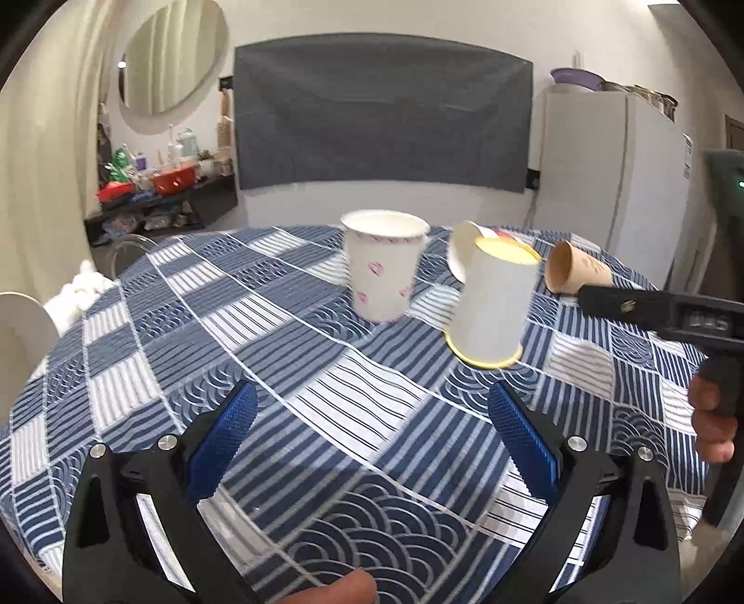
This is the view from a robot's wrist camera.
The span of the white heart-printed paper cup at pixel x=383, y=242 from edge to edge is 6.0 centimeters.
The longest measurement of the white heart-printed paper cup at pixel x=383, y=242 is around 10.4 centimeters.
